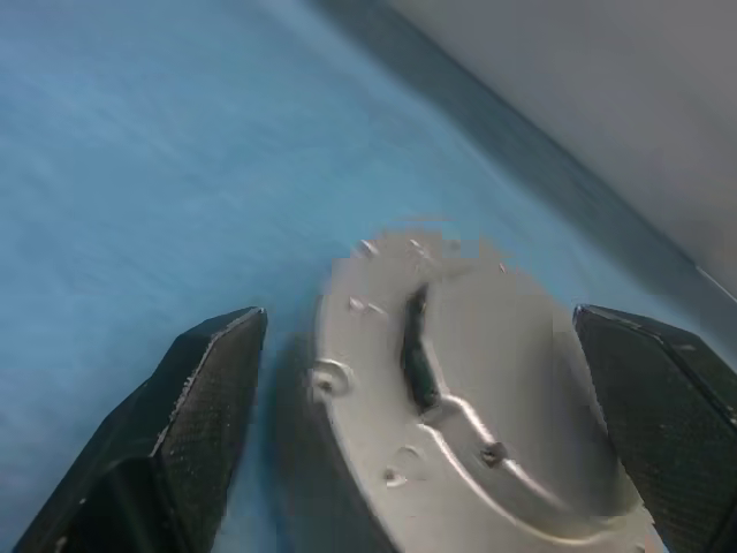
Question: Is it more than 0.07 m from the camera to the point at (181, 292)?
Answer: yes

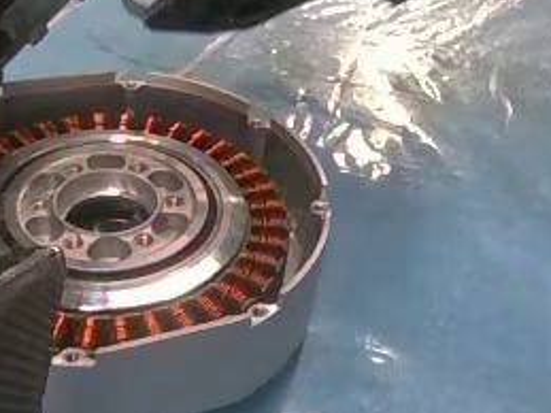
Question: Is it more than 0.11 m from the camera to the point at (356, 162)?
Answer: yes

